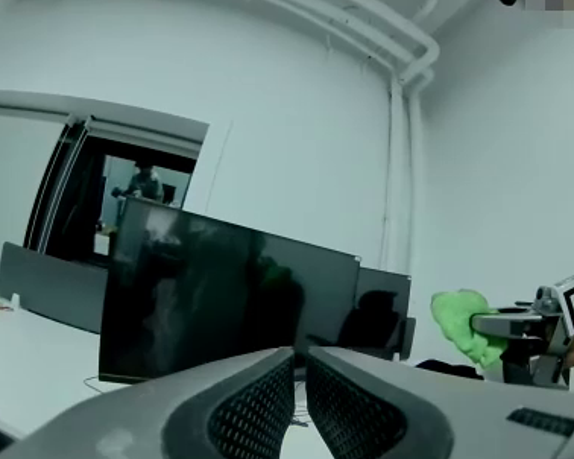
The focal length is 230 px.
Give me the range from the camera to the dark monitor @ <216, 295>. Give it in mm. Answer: Roughly 450 millimeters.
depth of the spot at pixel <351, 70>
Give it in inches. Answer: About 57.1 inches from the camera.
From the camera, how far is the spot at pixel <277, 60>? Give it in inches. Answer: Depth: 49.4 inches.
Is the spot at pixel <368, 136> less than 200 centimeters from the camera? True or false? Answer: True
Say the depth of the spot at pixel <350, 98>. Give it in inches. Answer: It's 54.8 inches away.
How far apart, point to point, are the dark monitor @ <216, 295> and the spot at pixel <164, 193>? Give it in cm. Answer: ~99.0 centimeters
